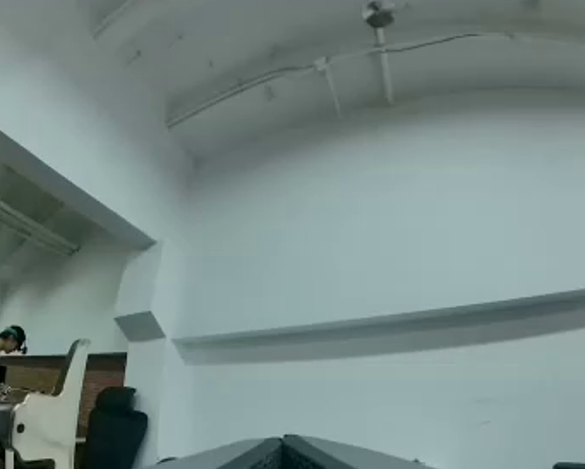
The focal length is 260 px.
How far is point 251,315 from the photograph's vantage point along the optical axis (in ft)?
4.38

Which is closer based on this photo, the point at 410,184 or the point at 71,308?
the point at 410,184

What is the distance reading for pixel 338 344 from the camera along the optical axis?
1.24 metres

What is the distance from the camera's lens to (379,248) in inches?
51.02

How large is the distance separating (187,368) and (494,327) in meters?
1.81

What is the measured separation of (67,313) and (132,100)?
2307 millimetres

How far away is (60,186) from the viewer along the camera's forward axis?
1244mm

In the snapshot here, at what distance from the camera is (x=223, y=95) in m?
1.97

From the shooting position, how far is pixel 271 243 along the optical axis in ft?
5.15

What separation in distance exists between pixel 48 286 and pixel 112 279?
191.3cm

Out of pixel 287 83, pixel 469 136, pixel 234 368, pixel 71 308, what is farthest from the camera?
pixel 71 308

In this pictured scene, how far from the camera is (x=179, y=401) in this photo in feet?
4.24

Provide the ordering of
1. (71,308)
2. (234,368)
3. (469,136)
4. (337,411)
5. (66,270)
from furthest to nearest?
(66,270)
(71,308)
(469,136)
(234,368)
(337,411)

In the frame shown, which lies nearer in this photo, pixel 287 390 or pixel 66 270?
pixel 287 390

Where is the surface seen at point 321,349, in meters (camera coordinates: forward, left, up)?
(1.250, -0.158, -0.593)

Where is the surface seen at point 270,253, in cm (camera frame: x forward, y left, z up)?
(152.7, 13.1, -10.8)

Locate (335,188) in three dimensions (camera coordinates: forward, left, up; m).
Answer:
(1.638, -0.262, 0.289)

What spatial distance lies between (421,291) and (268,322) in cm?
76.8

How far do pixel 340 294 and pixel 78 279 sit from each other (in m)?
3.05

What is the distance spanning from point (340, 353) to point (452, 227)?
0.86 m

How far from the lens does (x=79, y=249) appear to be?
2867 millimetres

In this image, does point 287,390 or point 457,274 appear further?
point 287,390

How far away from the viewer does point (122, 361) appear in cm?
170.6
